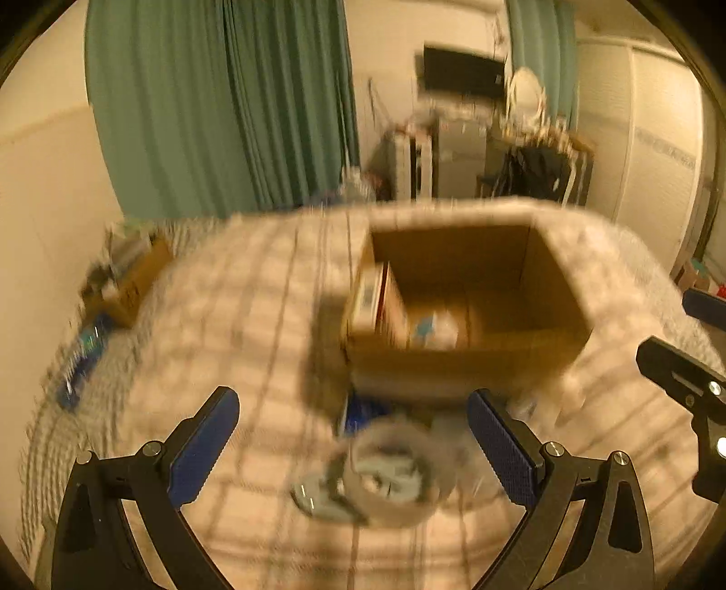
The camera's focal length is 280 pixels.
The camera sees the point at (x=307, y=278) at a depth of 392mm.
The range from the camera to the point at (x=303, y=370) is 278mm.
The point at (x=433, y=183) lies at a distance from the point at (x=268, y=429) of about 2045mm.
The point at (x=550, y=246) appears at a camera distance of 245mm.
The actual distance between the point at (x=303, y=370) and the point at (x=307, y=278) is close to 156mm.
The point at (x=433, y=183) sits 1846mm from the camera.
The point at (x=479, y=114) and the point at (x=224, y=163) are 2055mm apart.
